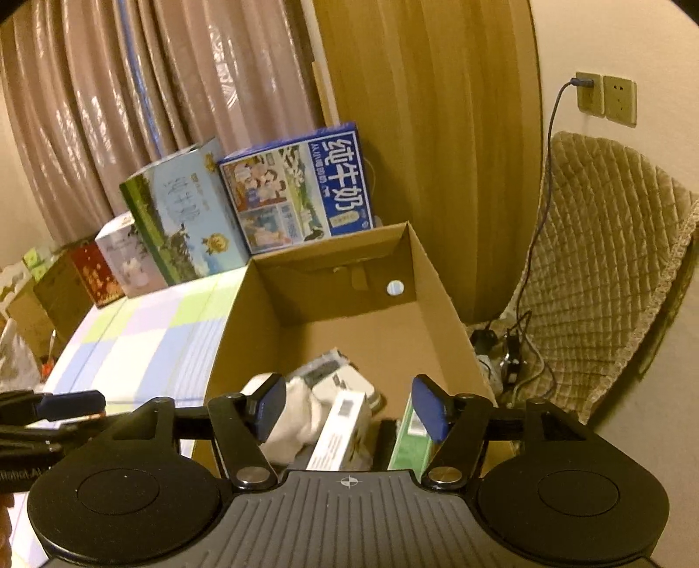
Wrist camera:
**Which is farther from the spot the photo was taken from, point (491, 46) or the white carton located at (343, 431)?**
Farther: point (491, 46)

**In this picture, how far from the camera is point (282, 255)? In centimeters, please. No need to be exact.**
Around 42 cm.

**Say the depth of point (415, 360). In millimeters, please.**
Roughly 399 mm.

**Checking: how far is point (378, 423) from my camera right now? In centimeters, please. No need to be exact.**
Point (378, 423) sits about 34 cm away.

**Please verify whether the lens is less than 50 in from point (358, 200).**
Yes.

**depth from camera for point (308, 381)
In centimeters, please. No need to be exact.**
Maybe 37 cm.

